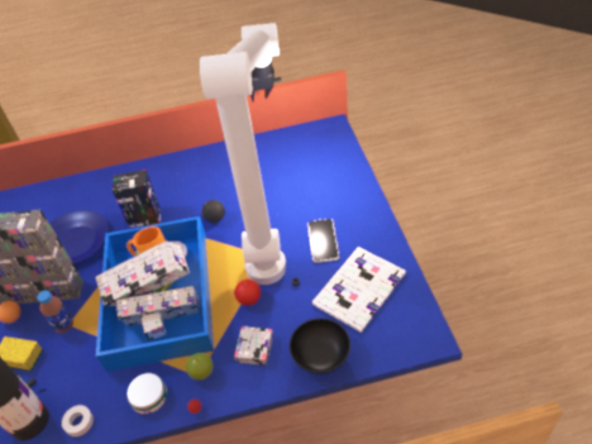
Of the phone near (323, 240) and the point at (197, 356), which sits deeper in the scene? Tell me briefly.
Probably the phone near (323, 240).
The bottle near (55, 313) from the ball near (213, 211), distance (m)? Roughly is fine. Tell me briefly.
Somewhere around 0.5 m.
what is distance of the bottle near (55, 313) to the camera
Answer in m. Roughly is fine. Tell me briefly.
Somewhere near 1.4 m.
How far would I have to move to get from the point at (197, 356) to the phone near (323, 240) in a straight line (m)? Roughly is fine. Answer in a sentence.
They're about 0.5 m apart.
